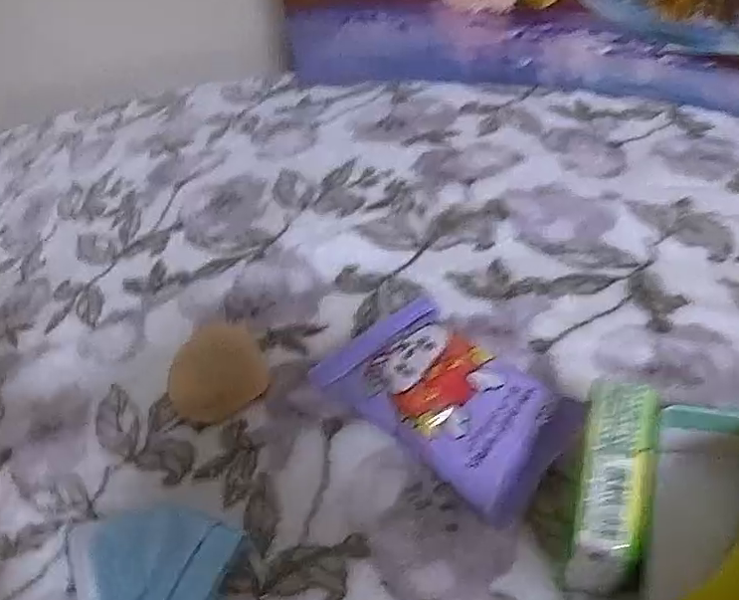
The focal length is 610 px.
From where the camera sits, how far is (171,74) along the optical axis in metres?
0.590

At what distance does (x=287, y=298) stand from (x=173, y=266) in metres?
0.093

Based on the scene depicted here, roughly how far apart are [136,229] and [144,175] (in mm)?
74

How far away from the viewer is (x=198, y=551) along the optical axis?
8.40 inches

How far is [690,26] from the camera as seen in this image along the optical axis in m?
0.363

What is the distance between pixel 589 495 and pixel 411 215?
0.196 metres

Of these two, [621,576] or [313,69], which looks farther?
[313,69]

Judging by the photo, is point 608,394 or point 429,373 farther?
point 429,373

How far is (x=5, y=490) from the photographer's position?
280mm

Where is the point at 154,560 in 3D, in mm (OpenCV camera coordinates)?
(-86, 97, 213)

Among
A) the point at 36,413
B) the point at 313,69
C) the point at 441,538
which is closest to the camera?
the point at 441,538

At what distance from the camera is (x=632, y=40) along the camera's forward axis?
0.388 m

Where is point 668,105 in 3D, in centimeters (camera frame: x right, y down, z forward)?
(21.4, -15.6, 40.2)

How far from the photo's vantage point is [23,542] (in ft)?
0.838

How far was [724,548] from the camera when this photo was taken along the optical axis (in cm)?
18.8

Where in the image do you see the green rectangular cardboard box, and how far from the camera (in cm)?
(612, 490), 17.2 cm

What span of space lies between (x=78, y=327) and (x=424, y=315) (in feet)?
0.739

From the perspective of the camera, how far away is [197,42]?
56.2 centimetres
